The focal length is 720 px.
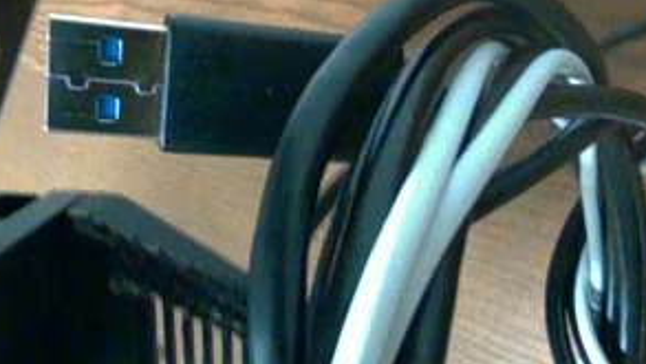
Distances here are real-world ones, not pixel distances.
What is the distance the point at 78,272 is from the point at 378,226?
9.6cm

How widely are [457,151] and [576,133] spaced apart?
1.91 inches

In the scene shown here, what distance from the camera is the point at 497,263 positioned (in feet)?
0.76

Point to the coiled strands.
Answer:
[450,234]

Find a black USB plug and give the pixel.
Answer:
[142,78]

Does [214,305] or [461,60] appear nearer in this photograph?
[461,60]

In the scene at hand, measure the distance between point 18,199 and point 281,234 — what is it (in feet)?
0.36

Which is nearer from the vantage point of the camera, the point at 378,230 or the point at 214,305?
the point at 378,230

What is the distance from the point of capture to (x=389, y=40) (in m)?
0.10

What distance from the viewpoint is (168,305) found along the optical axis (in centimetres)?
15.6

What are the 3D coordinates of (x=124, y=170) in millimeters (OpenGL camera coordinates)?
(-126, 6, -452)

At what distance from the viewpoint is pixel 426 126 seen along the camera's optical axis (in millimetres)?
92

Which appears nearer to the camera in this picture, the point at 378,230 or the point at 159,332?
the point at 378,230

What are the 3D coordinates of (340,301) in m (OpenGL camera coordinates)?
(0.002, -0.014, -0.082)

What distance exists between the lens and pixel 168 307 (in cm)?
15.6

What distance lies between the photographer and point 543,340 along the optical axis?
21.5 centimetres

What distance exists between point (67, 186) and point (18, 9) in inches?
16.87

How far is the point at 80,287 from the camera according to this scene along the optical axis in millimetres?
157

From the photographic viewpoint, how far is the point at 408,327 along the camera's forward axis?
83 mm
